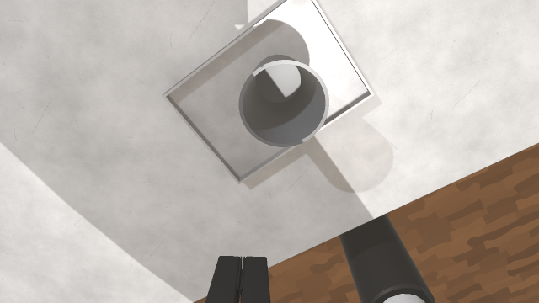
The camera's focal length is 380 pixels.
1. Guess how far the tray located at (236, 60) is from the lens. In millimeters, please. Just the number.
366
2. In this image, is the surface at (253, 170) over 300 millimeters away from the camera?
yes
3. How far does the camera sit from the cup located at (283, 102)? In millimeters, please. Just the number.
380
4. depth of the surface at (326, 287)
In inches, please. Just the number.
54.2
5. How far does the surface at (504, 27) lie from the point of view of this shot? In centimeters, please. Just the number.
36.5
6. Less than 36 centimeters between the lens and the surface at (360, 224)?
no
